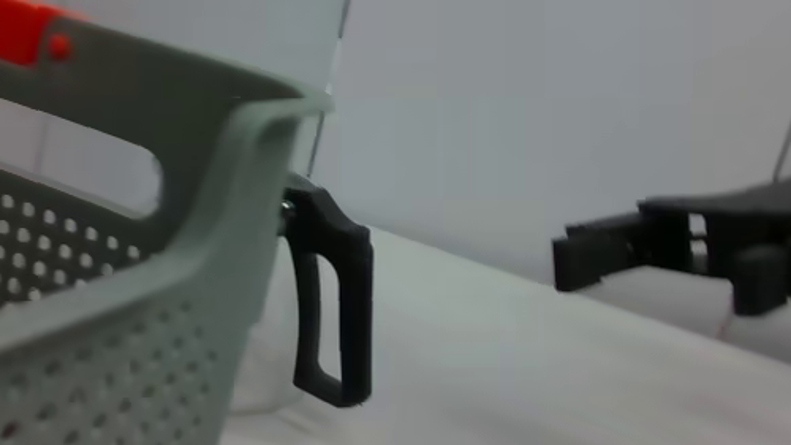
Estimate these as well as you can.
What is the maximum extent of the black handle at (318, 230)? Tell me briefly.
About 10.9 cm, I think.
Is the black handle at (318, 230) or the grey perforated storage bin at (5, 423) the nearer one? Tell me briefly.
The grey perforated storage bin is nearer.
